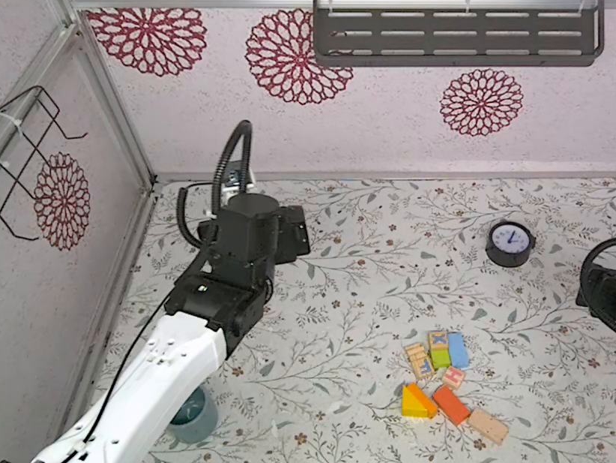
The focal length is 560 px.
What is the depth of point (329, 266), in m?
1.09
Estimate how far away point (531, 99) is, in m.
1.15
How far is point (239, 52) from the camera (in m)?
1.04
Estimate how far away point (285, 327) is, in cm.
100.4
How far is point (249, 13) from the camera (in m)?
0.99
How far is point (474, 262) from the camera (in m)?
1.10
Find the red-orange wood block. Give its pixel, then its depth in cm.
(447, 400), 91.4 cm
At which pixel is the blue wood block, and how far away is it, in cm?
(459, 355), 95.5 cm
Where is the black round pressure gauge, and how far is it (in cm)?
(509, 244), 108.6 cm
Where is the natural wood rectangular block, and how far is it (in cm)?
(482, 421), 88.6 cm
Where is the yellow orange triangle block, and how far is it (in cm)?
(414, 404), 88.5 cm
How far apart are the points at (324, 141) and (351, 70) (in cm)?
18.8
